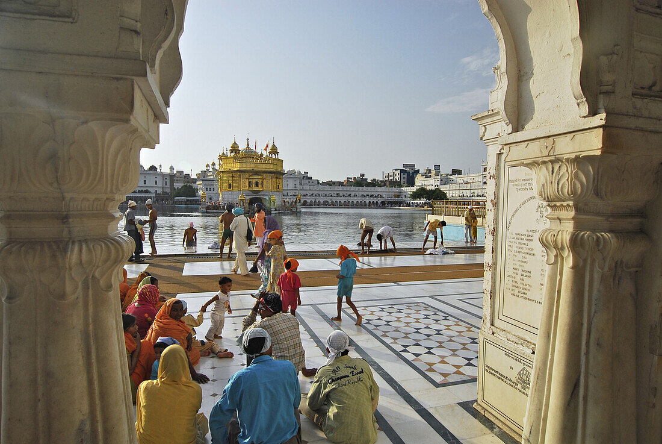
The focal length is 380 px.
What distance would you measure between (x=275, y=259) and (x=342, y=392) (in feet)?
8.88

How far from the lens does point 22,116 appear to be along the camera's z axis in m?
1.11

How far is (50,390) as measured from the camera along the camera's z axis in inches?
47.0

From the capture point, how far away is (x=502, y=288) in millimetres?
2619

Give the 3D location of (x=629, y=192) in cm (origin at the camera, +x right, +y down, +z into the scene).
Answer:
(132, -13, 168)

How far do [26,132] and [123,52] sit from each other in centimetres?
37

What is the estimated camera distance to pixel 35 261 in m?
1.16

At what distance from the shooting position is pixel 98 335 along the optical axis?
1279mm

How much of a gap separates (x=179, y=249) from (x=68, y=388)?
33.2ft

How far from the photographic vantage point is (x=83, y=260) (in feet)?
3.99

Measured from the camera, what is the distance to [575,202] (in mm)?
1725

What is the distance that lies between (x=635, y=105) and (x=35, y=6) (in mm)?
2229

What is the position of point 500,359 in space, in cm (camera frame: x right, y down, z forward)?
(117, 95, 262)

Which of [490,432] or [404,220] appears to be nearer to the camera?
[490,432]

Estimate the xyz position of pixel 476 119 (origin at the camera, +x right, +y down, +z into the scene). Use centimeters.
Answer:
(118, -83, 307)

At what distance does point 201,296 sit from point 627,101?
5700 mm

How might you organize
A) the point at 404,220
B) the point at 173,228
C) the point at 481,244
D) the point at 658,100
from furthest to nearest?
the point at 404,220 > the point at 173,228 > the point at 481,244 > the point at 658,100

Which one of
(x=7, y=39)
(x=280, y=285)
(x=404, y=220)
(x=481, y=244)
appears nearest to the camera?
(x=7, y=39)

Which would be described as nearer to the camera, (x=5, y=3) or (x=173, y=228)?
(x=5, y=3)

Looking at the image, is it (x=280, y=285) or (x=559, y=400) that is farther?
(x=280, y=285)

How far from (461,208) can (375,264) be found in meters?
15.1

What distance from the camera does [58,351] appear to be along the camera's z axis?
120cm

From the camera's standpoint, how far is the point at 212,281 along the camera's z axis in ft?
22.9
